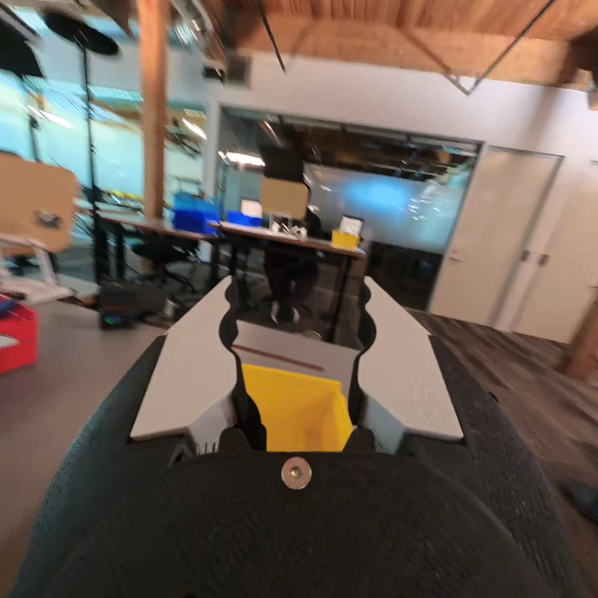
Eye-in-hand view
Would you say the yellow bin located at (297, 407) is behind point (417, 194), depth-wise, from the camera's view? No
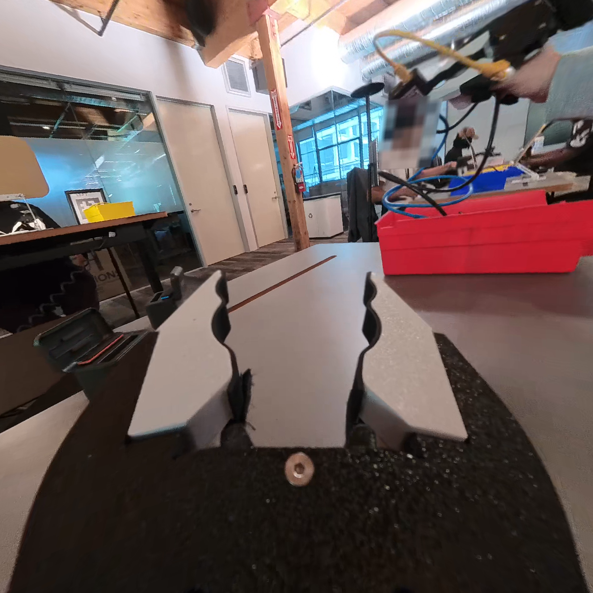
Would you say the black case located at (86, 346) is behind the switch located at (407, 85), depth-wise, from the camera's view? No
